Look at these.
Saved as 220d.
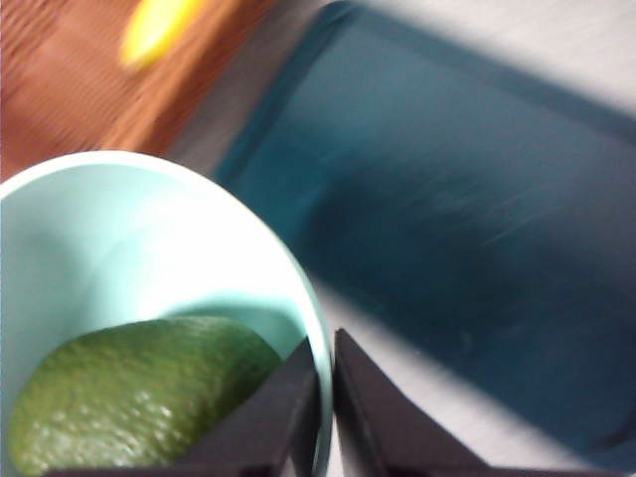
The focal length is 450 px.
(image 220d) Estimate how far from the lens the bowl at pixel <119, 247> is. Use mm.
It's 143 mm away.
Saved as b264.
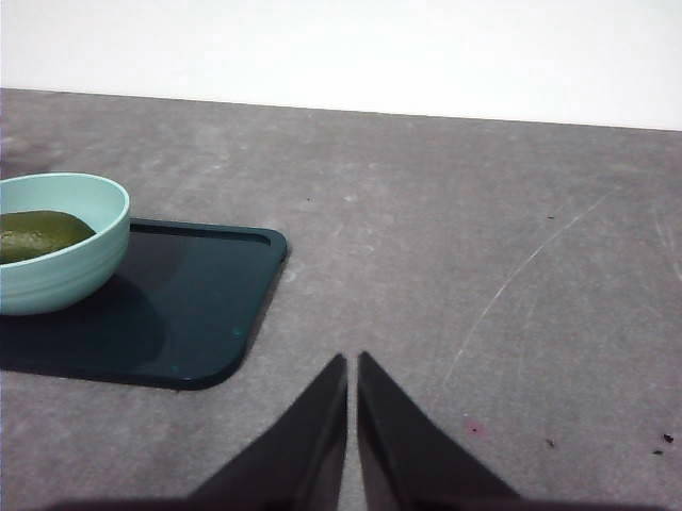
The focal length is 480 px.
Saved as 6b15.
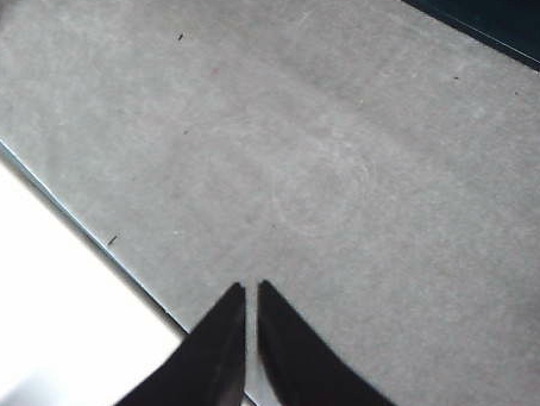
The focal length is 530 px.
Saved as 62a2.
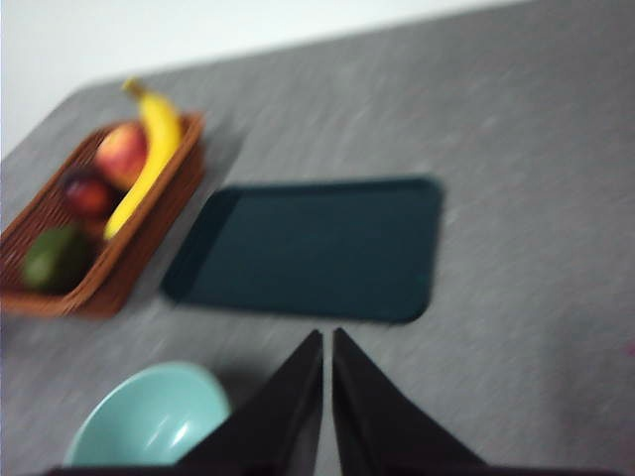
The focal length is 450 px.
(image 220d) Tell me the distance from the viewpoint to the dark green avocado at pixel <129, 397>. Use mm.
Approximately 111 mm.
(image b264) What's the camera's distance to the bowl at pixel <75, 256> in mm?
Roughly 268 mm from the viewpoint.
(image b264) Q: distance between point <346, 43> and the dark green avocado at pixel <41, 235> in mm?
I get 478 mm.
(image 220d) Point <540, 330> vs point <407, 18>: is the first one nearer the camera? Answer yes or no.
yes
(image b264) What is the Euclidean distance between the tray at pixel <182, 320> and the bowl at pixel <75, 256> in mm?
72 mm
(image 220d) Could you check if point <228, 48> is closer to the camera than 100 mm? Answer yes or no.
no
